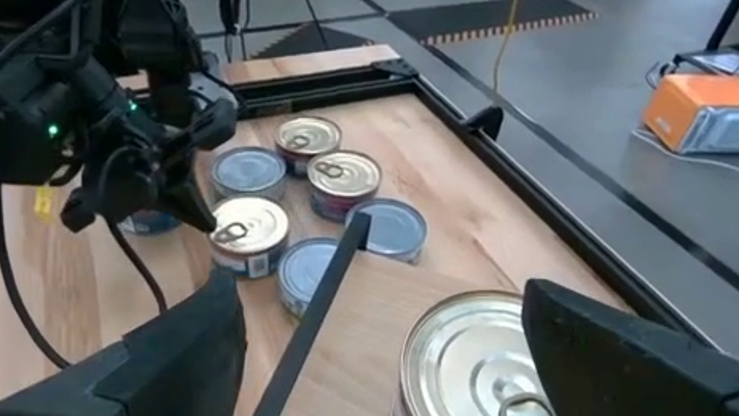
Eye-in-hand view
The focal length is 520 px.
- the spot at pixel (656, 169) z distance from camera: 232.3 centimeters.
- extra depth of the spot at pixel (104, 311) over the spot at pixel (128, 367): 39.8 centimeters.
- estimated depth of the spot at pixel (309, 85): 80.1 centimeters.
